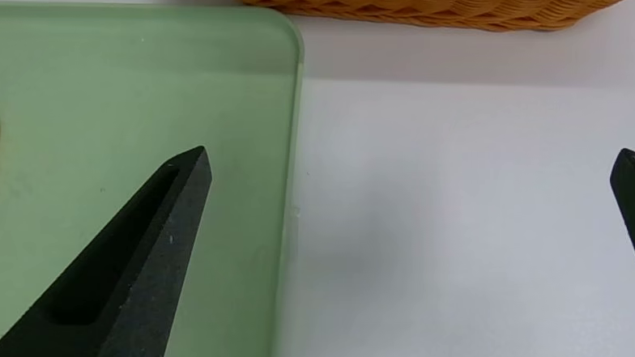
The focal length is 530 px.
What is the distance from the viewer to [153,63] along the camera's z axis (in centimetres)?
36.2

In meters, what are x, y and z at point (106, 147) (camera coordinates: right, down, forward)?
(-0.130, -0.019, 0.341)

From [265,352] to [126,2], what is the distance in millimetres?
262

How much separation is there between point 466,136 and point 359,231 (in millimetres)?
91

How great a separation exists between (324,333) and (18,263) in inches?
7.17

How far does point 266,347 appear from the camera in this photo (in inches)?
11.26

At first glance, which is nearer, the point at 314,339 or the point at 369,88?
the point at 314,339

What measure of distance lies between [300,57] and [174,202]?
0.825 ft

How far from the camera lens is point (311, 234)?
0.309 metres

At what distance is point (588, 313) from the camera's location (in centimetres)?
27.6

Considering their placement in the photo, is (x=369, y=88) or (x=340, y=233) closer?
(x=340, y=233)

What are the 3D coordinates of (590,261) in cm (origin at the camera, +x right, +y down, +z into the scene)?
(15.6, 4.8, 28.6)

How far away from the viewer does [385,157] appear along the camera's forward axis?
1.060 feet

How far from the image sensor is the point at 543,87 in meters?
0.332

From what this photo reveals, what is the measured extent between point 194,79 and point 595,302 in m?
0.280

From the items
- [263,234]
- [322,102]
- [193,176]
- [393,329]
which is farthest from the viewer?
[322,102]

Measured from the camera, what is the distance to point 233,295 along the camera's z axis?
29.9 centimetres

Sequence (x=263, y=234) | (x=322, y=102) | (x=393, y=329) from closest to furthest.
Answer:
(x=393, y=329), (x=263, y=234), (x=322, y=102)

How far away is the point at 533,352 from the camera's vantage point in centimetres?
27.1

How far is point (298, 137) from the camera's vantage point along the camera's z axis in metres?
0.334

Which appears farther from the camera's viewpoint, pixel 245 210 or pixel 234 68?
pixel 234 68

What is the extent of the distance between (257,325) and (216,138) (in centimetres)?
11.9

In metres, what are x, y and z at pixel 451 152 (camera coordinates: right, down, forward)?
(0.083, -0.016, 0.320)
